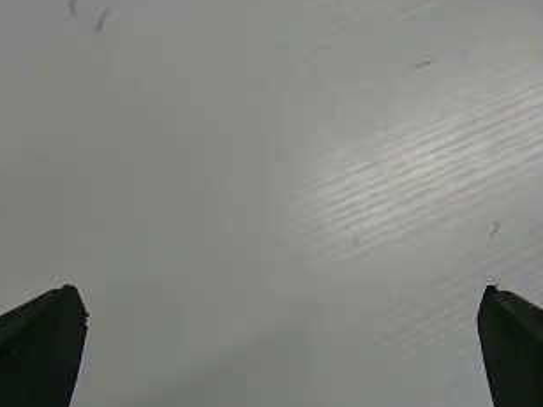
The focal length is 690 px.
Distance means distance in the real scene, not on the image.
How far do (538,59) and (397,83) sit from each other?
73mm

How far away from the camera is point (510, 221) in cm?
33.3

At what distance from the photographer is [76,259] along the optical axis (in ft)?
1.071

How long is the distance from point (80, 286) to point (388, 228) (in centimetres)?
14.8

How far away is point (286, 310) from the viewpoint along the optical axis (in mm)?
327

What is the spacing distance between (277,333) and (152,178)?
0.094 metres

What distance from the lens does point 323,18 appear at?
338 millimetres

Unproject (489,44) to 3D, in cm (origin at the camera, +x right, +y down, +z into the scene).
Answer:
(10.8, -7.9, 33.9)

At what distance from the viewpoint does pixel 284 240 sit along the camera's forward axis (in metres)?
0.329

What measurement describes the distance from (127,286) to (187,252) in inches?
1.25

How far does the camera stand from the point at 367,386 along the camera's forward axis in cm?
32.4

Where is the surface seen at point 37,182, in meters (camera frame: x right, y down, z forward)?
(-0.109, -0.010, 0.329)

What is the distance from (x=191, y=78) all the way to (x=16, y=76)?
0.082 m

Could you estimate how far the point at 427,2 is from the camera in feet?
1.116

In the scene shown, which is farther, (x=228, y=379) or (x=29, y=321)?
(x=228, y=379)

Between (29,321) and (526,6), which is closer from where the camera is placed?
(29,321)

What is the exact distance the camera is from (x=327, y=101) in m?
0.335

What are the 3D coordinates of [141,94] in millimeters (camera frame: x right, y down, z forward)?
(-61, -52, 333)

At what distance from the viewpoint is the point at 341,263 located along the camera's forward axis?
329 mm

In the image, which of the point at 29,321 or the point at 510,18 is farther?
the point at 510,18

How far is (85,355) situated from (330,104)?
165mm
